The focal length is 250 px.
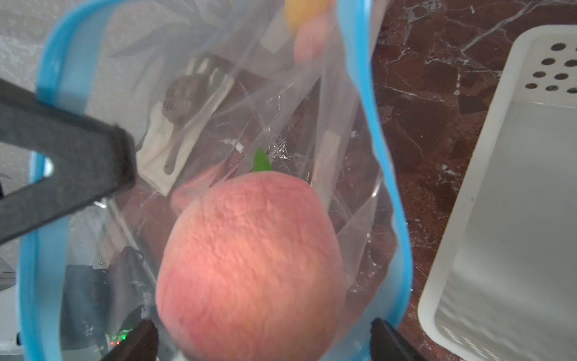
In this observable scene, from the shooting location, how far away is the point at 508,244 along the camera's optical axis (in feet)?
0.862

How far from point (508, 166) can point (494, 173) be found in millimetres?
13

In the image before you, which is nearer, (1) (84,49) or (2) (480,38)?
(1) (84,49)

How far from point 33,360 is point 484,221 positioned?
342mm

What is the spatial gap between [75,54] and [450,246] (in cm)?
24.4

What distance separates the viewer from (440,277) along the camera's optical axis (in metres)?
0.203

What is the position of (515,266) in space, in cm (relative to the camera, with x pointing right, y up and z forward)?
(20.8, -7.5, 25.6)

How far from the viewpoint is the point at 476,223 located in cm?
27.6

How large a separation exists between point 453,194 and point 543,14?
21.9 centimetres

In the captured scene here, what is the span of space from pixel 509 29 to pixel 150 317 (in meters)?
0.570

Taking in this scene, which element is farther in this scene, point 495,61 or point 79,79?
point 495,61

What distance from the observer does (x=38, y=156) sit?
0.057 meters

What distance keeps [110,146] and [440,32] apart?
0.419 metres

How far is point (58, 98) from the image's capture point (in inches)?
2.26

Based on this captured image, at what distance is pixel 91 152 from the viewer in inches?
2.27

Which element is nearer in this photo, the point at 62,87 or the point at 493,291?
the point at 62,87

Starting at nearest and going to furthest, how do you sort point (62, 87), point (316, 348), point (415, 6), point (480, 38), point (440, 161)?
1. point (62, 87)
2. point (316, 348)
3. point (440, 161)
4. point (480, 38)
5. point (415, 6)

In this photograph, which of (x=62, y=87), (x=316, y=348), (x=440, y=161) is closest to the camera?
(x=62, y=87)

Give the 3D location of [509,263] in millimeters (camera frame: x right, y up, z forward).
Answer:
(204, -73, 258)

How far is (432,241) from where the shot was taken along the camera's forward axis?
11.18 inches

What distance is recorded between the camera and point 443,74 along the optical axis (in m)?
0.337

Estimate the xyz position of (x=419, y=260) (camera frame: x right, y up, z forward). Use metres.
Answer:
(0.136, -0.079, 0.283)

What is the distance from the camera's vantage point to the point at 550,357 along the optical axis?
0.232 meters
